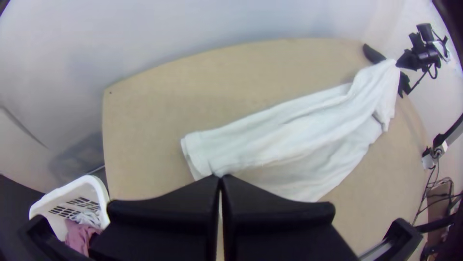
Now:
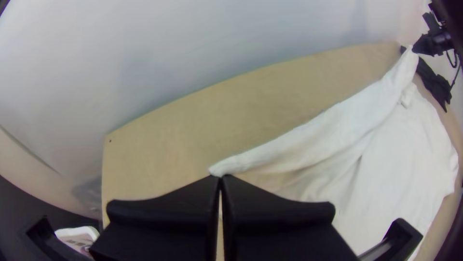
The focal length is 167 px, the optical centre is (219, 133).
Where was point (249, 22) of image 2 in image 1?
[243, 8]
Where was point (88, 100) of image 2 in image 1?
[96, 51]
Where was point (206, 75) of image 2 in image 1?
[202, 42]
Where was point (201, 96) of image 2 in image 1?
[199, 57]
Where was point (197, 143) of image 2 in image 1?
[200, 88]
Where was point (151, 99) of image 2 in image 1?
[154, 56]
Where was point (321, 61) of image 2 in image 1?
[292, 44]
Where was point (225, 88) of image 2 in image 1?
[219, 53]
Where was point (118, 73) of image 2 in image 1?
[133, 29]
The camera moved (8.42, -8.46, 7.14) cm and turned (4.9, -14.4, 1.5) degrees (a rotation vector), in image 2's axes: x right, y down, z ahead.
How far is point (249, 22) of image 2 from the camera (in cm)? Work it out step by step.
Match in image 1: (243, 8)
Lens distortion: too large to triangulate
Depth ≈ 29.1 cm
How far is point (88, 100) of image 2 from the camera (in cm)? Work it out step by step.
Match in image 1: (96, 51)
Lens distortion: too large to triangulate
Depth ≈ 28.9 cm
